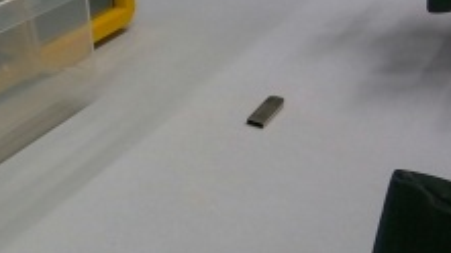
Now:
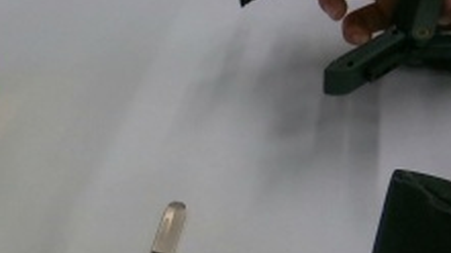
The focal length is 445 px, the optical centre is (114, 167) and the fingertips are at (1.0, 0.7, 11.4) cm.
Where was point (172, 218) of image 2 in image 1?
[270, 105]
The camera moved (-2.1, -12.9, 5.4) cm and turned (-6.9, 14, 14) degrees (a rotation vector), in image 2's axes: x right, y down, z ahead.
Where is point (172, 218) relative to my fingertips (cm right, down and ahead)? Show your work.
Match in image 1: (270, 105)
Lens distortion: small
Corrected for the turn = (270, 105) rotated by (6.9, -14, -14) degrees = (134, 31)
Shift in y = 31 - 218 = -187 px
Pixels from centre = 31 - 167 = -136 px
Depth = (focal length * move down - pixels from centre * move ahead) / shift = (445 * (-12.9) - (-136) * 5.4) / (-187) = (-5740.5 - (-734.4)) / (-187) = -5006.1 / (-187) = 26.8 cm
Right of the camera = (x - centre x) * depth / focal length = (172 - 114) * 26.8 / 445 = 3.5 cm
Down from the camera = (y - centre y) * depth / focal length = (218 - 167) * 26.8 / 445 = 3.1 cm
Offset = (right, down, depth) - fingertips = (3.5, 3.1, 26.8) - (1.0, 0.7, 11.4) = (2.5, 2.4, 15.4) cm
Would the fingertips close on that exact spot? no
